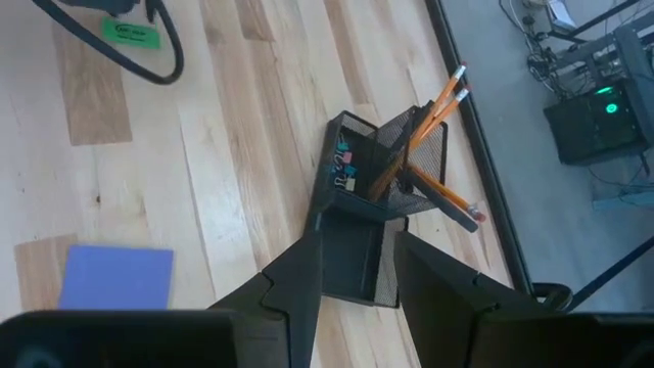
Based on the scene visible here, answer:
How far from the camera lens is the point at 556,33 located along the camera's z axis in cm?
267.1

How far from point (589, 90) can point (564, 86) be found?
0.351 m

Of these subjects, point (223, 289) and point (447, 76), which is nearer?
point (223, 289)

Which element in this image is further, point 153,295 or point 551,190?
point 551,190

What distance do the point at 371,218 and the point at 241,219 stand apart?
15.2cm

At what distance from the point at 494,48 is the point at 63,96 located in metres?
2.686

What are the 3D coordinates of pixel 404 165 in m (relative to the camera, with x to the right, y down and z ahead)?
(0.080, -0.022, 0.350)

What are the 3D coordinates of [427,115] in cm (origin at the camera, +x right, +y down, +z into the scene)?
(10.7, -7.7, 35.9)

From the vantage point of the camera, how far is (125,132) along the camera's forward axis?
30.1 centimetres

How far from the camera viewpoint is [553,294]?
0.532 m

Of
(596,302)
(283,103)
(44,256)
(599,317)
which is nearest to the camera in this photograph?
(599,317)

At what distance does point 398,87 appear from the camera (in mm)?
502

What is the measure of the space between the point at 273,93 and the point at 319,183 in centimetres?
11.9

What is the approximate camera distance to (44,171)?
26.6 cm

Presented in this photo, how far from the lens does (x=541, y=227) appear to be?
212.5cm

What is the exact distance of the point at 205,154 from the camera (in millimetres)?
334

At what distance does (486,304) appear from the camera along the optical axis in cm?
6.1
